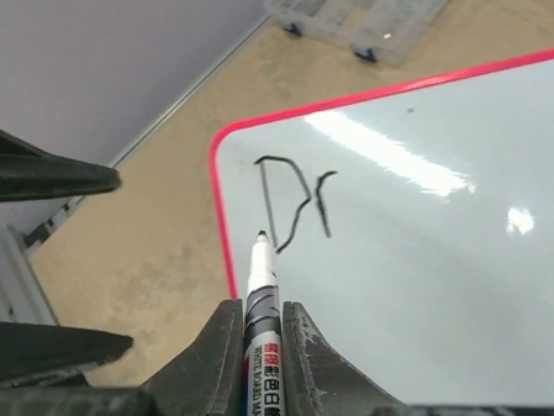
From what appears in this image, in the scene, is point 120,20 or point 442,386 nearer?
point 442,386

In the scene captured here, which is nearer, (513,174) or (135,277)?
(513,174)

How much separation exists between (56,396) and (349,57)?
2.016ft

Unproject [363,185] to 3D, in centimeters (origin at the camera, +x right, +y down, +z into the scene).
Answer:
(5.5, -1.4, 34.4)

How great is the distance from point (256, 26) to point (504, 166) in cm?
49.5

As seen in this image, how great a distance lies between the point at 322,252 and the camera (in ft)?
1.168

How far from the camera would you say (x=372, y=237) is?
1.127 ft

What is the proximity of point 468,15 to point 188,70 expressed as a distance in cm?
36.6

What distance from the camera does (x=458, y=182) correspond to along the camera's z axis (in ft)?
1.059

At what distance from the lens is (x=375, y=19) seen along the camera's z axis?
1.905 ft

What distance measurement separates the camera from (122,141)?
746 millimetres

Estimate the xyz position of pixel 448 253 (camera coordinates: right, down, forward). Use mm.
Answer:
(105, 28, 327)

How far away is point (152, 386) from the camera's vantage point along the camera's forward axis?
84mm

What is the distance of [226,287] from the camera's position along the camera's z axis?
0.537m

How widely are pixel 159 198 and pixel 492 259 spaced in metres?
0.417

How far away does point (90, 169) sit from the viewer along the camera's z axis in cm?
18.1

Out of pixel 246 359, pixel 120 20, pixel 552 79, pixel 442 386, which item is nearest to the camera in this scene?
pixel 246 359

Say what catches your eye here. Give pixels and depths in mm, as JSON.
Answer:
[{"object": "white marker", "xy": [263, 346], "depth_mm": 122}]
